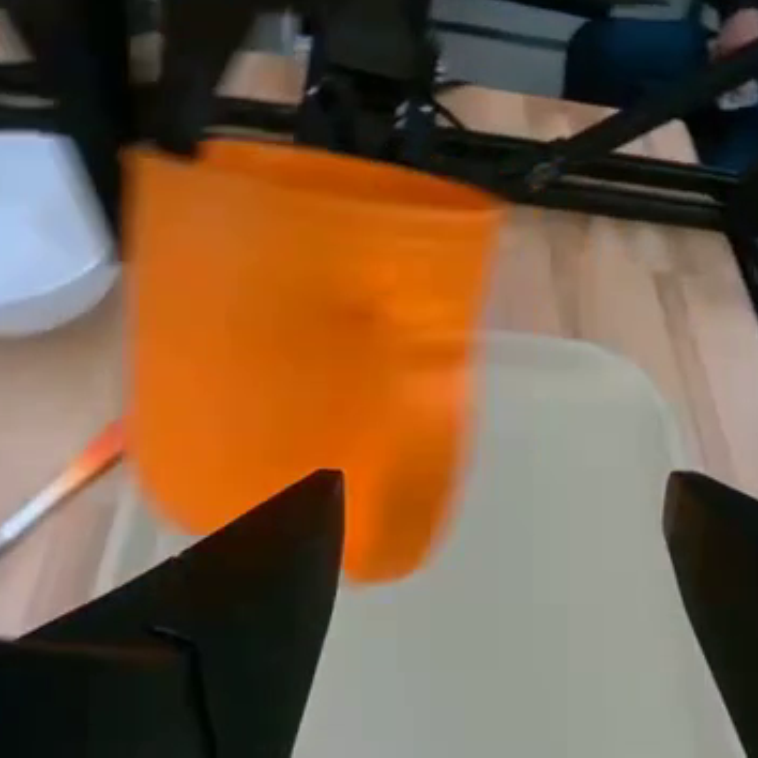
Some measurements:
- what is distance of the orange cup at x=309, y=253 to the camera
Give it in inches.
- 5.2 in
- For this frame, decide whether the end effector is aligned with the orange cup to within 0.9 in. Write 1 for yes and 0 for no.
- 0
